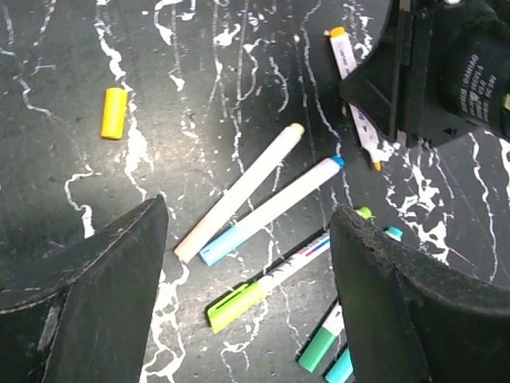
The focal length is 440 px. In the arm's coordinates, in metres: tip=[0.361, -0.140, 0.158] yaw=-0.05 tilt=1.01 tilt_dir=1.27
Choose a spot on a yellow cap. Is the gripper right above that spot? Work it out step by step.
Yellow cap: pixel (117, 97)
Spot straight below the gripper: (170, 205)
Gap right in the picture ~ -0.036 m
Gap up in the picture ~ 0.066 m
Picture right, in the arm's axes = (cos(yaw), sin(yaw)) = (cos(-0.05), sin(-0.05)) = (0.999, -0.050)
Picture up, in the arm's axes = (-sin(yaw), cos(yaw)) = (0.050, 0.999)
Move = gap right * picture right + gap up * picture up = -0.036 * (0.999, -0.050) + 0.066 * (0.050, 0.999) = (-0.033, 0.068) m
New position = tip + move = (0.361, -0.140) + (-0.033, 0.068) = (0.328, -0.072) m
Distance to move = sqrt((-0.033)**2 + 0.068**2) = 0.076 m
Lined up (within 0.02 m)? 0.076 >= 0.02, so no
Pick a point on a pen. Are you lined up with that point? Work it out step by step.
Pen: pixel (329, 167)
Spot straight below the gripper: (170, 205)
Gap right in the picture ~ 0.112 m
Gap up in the picture ~ 0.027 m
Picture right, in the arm's axes = (cos(yaw), sin(yaw)) = (cos(-0.05), sin(-0.05)) = (0.999, -0.050)
Picture up, in the arm's axes = (-sin(yaw), cos(yaw)) = (0.050, 0.999)
Move = gap right * picture right + gap up * picture up = 0.112 * (0.999, -0.050) + 0.027 * (0.050, 0.999) = (0.113, 0.021) m
New position = tip + move = (0.361, -0.140) + (0.113, 0.021) = (0.474, -0.119) m
Distance to move = sqrt(0.113**2 + 0.021**2) = 0.115 m
Lined up (within 0.02 m)? 0.115 >= 0.02, so no
